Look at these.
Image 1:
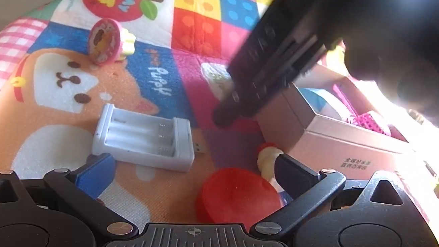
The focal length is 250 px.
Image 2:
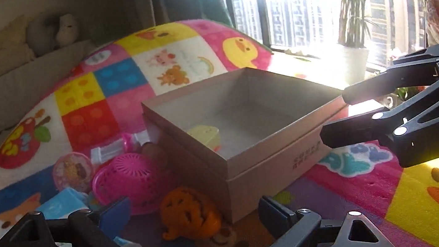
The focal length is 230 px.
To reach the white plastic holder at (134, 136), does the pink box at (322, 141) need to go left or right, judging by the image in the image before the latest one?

left

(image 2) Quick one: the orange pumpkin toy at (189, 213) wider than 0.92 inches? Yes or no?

Yes

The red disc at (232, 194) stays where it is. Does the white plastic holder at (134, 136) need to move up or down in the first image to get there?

down

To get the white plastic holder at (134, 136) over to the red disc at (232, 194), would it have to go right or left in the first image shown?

right

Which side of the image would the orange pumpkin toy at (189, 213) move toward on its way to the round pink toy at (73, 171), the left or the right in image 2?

left

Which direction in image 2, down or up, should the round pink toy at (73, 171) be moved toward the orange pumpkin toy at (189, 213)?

down

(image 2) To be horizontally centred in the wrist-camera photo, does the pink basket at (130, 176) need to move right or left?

right

